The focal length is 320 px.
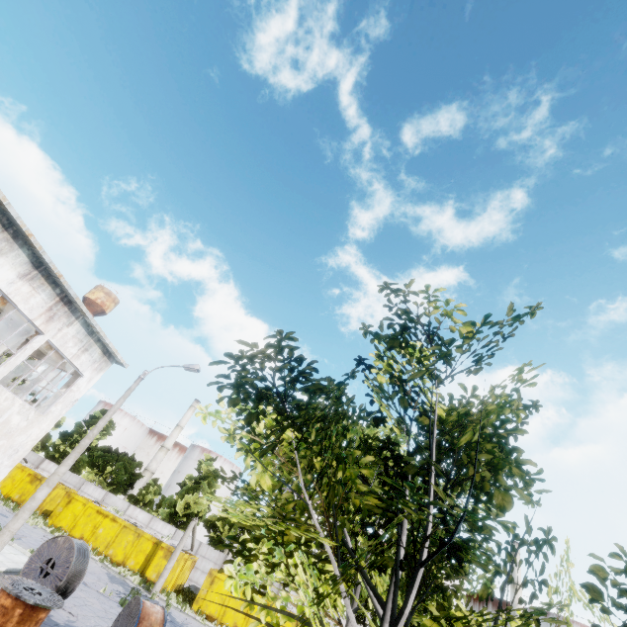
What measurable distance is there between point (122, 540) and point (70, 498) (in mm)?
6049

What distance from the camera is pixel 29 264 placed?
44.8 ft

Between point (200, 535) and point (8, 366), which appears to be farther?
point (200, 535)

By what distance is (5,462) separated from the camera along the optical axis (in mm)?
15502

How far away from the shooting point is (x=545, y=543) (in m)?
4.01

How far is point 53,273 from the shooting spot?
14480 mm

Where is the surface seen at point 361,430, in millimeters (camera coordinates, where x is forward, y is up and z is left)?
(7072, -2634, -1083)

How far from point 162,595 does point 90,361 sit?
17757mm

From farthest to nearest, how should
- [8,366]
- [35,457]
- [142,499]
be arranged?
[142,499] > [35,457] > [8,366]

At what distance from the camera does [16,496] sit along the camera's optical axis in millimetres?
26758

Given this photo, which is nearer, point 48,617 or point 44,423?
point 48,617

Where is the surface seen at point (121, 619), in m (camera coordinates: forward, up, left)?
(9.34, -9.10, 5.69)

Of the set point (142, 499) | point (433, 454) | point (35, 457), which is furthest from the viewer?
point (142, 499)

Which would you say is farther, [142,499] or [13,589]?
[142,499]

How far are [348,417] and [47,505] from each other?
38.2 meters

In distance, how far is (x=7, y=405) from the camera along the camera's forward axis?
14721 mm

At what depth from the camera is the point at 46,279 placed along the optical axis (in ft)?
47.8

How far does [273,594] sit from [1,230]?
51.5 ft

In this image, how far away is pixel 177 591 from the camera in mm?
25983

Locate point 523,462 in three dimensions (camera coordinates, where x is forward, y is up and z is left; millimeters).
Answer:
(3500, -1653, -2332)

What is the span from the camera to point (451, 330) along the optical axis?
12.9ft

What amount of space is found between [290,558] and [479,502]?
353cm

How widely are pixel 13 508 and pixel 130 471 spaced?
15.1m
